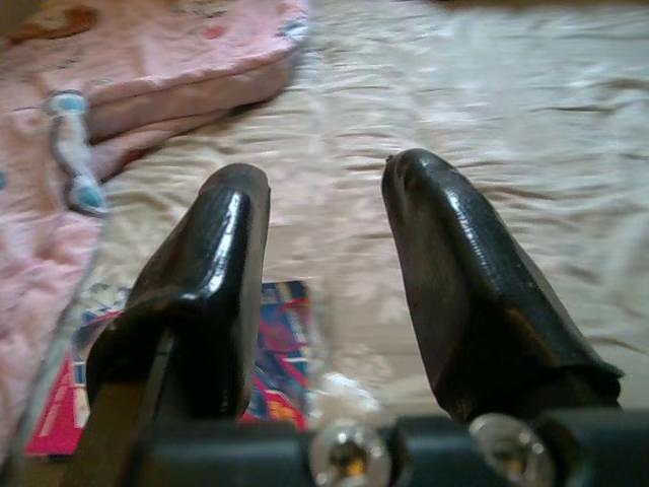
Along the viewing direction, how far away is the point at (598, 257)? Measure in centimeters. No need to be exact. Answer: ~41cm.
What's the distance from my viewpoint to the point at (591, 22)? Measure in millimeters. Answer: ~827mm.
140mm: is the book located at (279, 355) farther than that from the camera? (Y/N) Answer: Y.
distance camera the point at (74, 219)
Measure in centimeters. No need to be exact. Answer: ~44cm.
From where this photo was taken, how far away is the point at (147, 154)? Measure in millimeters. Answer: ~555mm.
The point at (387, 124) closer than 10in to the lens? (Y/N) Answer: N.
